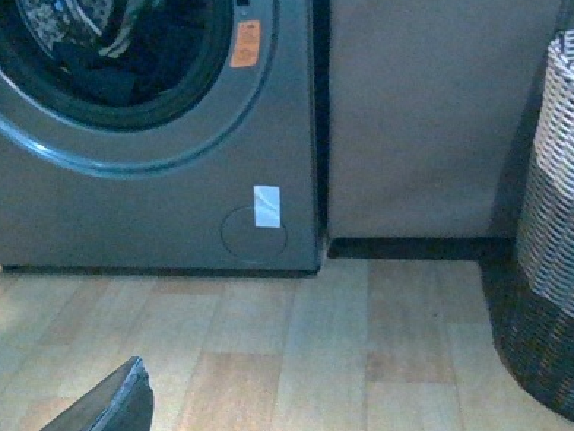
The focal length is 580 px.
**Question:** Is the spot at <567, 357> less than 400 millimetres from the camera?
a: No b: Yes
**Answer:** a

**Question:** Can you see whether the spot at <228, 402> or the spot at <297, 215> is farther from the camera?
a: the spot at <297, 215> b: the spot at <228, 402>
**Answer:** a

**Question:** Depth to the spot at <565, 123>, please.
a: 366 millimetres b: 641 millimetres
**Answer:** b

